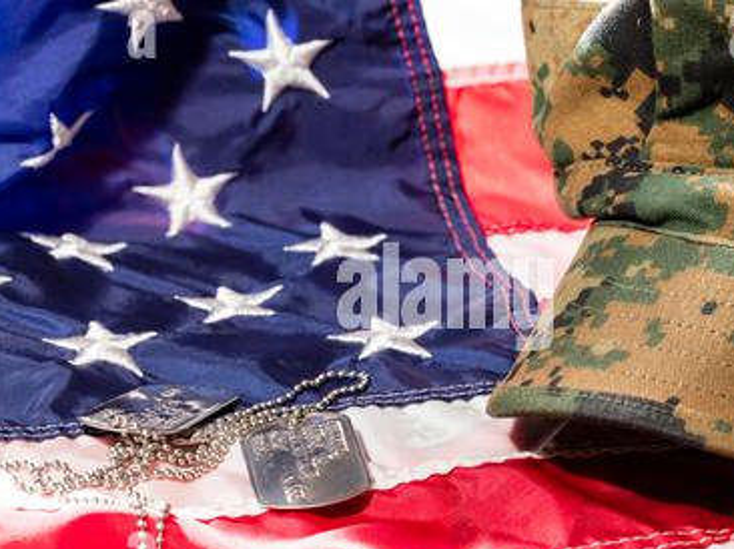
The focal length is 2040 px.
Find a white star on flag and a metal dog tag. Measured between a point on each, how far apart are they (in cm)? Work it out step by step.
White star on flag: at (103, 347), depth: about 68.2 cm
Metal dog tag: at (157, 409), depth: about 63.7 cm
Offset across the image: about 3.1 cm
Depth offset = 68.2 - 63.7 = 4.5 cm
Straight-line distance = sqrt(offset across the image^2 + depth offset^2) = sqrt(3.1^2 + 4.5^2) = 5.5 cm
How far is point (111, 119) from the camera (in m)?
0.786
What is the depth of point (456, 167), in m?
0.806
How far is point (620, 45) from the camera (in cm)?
64.1
